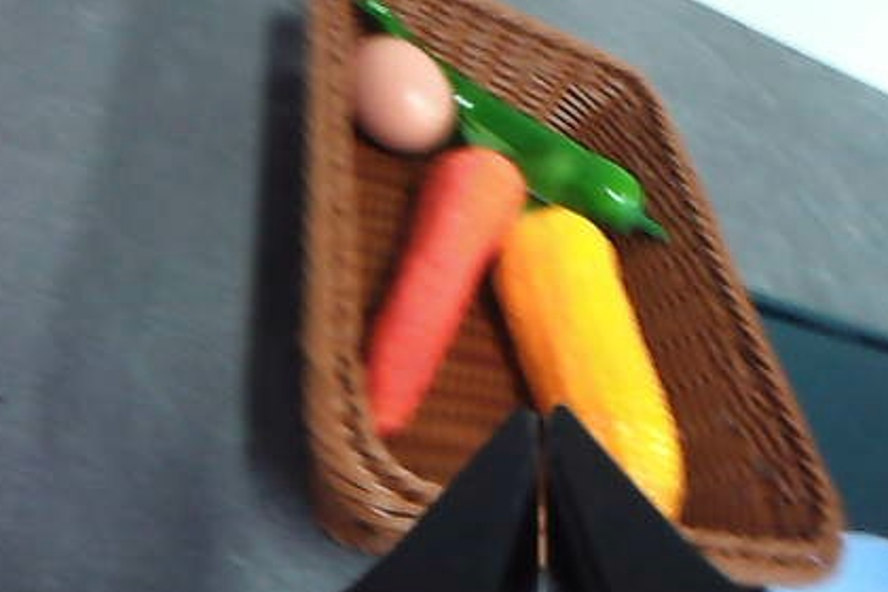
**Question:** Reading this photo right to left, which comes first, the orange-yellow corn or the pinkish fruit @ (x=402, y=91)?
**Answer:** the orange-yellow corn

**Question:** Which side of the pinkish fruit @ (x=402, y=91) is the midpoint between the orange-yellow corn and the pinkish fruit @ (x=402, y=91), right or left?
**Answer:** right

**Question:** Sweeping upward from the bottom border of the picture, would the pinkish fruit @ (x=402, y=91) be reached after the orange-red carrot?
**Answer:** yes

